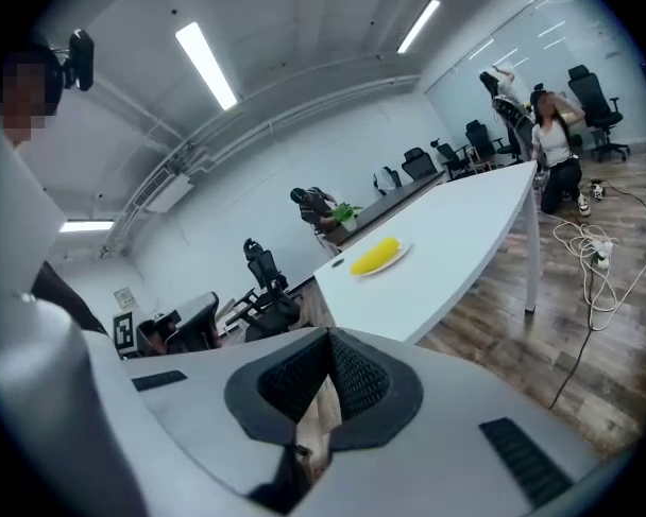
[request] Roughly how much farther back than the corn cob near (375, 256) is pixel (329, 118), in meters?
[reply] The distance from the camera to pixel (329, 118) minus the distance to the corn cob near (375, 256) comes out to 2.20 m.
[request] Could you tell me how far apart the corn cob near (375, 256) and pixel (370, 266) really are, in meters?
[reply] Straight-line distance, the corn cob near (375, 256) to pixel (370, 266): 0.03 m.
[request] Find the real distance, not the image one, between pixel (288, 218) and pixel (244, 317). (in meters)
[reply] A string stretched from pixel (288, 218) to pixel (244, 317) would measure 2.18 m.
[request] Estimate depth: pixel (244, 317). (in meters)
[reply] The estimated depth of pixel (244, 317) from the camera is 1.10 m.
[request] Can you estimate how far pixel (329, 118) is from pixel (411, 278), in meters?
[reply] The distance separating pixel (411, 278) and pixel (329, 118) is roughly 3.72 m.
[request] Based on this photo, what's the distance between pixel (238, 153) and pixel (322, 188), in meters?
[reply] The straight-line distance between pixel (238, 153) and pixel (322, 188) is 1.82 m.
[request] Tell me the distance from the viewpoint to pixel (322, 188). (in meters)
[reply] From the viewpoint of this photo, pixel (322, 188) is 2.88 m away.
[request] please estimate depth for pixel (370, 266)
(in meters)
[reply] The depth of pixel (370, 266) is 0.43 m.
